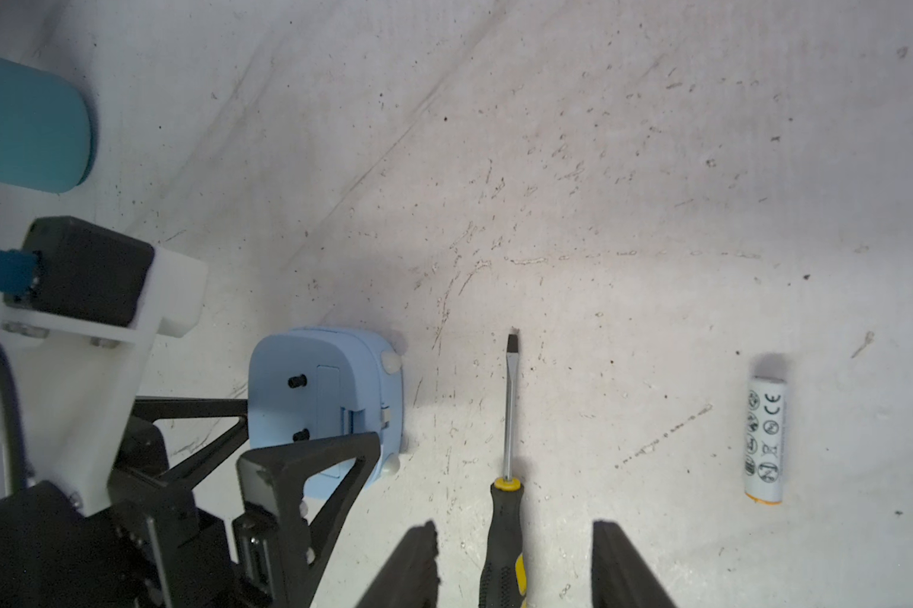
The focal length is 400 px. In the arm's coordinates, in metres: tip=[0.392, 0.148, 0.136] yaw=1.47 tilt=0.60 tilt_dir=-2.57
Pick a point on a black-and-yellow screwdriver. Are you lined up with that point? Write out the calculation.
Black-and-yellow screwdriver: pixel (501, 577)
Going straight down, the gripper lands at: (602, 425)
Gap right in the picture ≈ -0.047 m
Gap up in the picture ≈ -0.073 m
Picture right, in the arm's axes = (cos(yaw), sin(yaw)) = (cos(1.47), sin(1.47)) = (0.101, 0.995)
Picture up, in the arm's axes = (-sin(yaw), cos(yaw)) = (-0.995, 0.101)
Move = gap right × picture right + gap up × picture up = -0.047 × (0.101, 0.995) + (-0.073) × (-0.995, 0.101) = (0.068, -0.054) m
New position = tip + move = (0.392, 0.148) + (0.068, -0.054) = (0.460, 0.094) m
Length of the move = √(0.068² + (-0.054)²) = 0.087 m
Lined up (within 0.02 m)? 0.087 ≥ 0.02, so no
